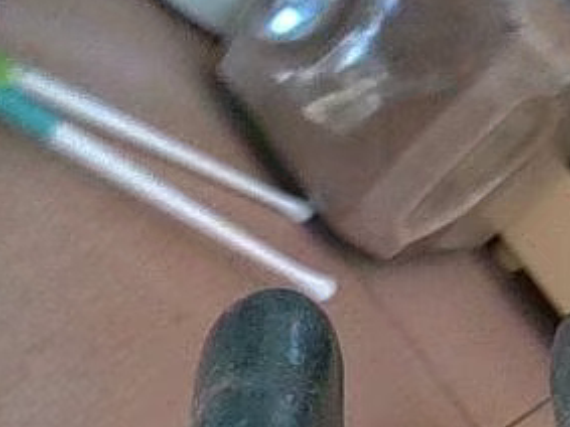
From the spot at (333, 93), how far is the spot at (405, 75)? Use cm. Roughly is fine. Just the number.
=> 3
which is nearer, the spot at (69, 125) or the spot at (395, 359)
=> spot at (69, 125)
distance camera the spot at (421, 119)
Use cm. Roughly is fine. Just the number.
=> 27
In three-dimensional space, how far apart are the spot at (526, 101) and the spot at (395, 359)? Use cm. Roughly is fine. Just the number.
=> 10
Work out whether the spot at (405, 75) or the spot at (250, 323) is the more distant one.
=> spot at (405, 75)
